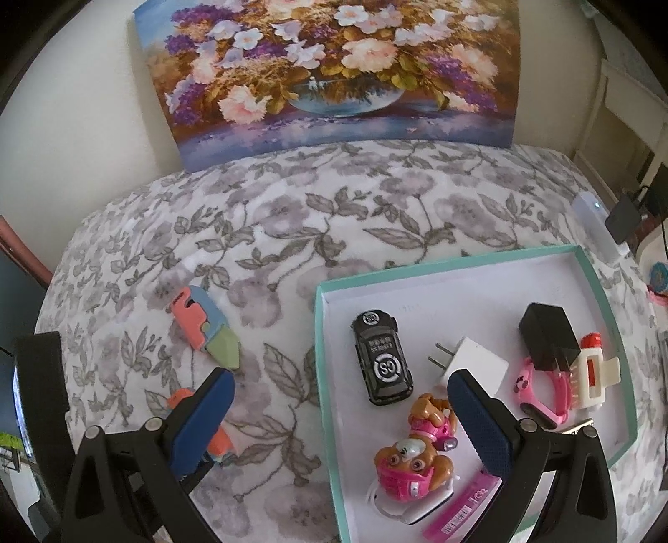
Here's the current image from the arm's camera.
The spot at (246, 288) — depth? Round it.
That's 24 centimetres.
The spot at (515, 400) — depth? Round it.
That's 16 centimetres.
The spot at (360, 258) — depth? Round it.
That's 24 centimetres.
The spot at (398, 288) — depth? Round it.
That's 22 centimetres.
The spot at (415, 292) — depth? Round it.
That's 22 centimetres.
The spot at (264, 271) — depth? Round it.
That's 25 centimetres.
depth of the spot at (469, 109)
Round it.
It's roughly 28 centimetres from the lens.
